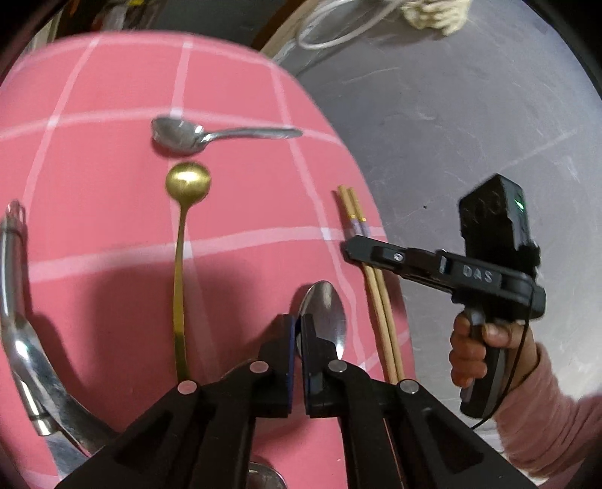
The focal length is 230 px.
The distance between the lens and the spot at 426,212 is 0.490 metres.
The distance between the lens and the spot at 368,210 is 0.226 metres.
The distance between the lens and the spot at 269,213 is 0.152 metres.
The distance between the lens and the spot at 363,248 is 0.166 metres.
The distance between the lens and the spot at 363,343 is 0.166 metres.
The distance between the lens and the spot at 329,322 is 0.131 metres.
